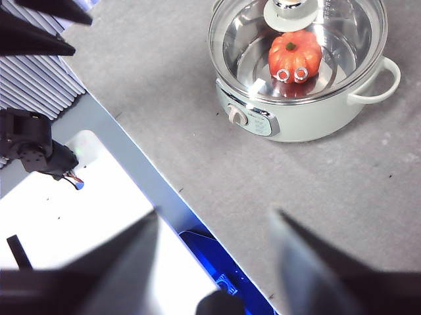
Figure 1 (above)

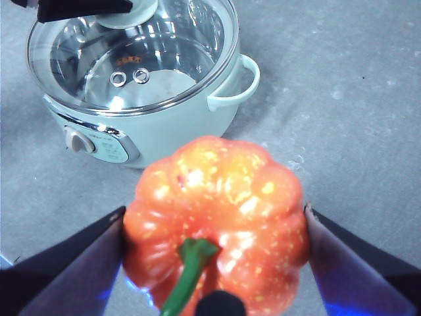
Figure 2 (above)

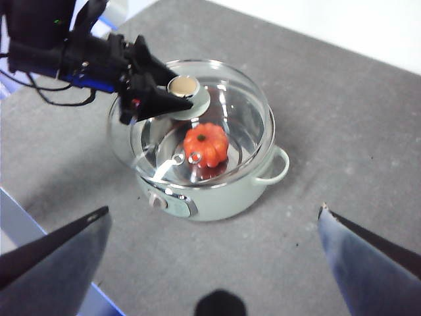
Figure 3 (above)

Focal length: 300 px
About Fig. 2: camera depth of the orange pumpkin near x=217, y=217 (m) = 0.102
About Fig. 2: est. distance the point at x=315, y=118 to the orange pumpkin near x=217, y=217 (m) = 0.377
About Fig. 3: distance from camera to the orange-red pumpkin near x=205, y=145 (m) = 0.494
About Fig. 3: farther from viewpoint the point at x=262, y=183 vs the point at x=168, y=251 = point at x=168, y=251
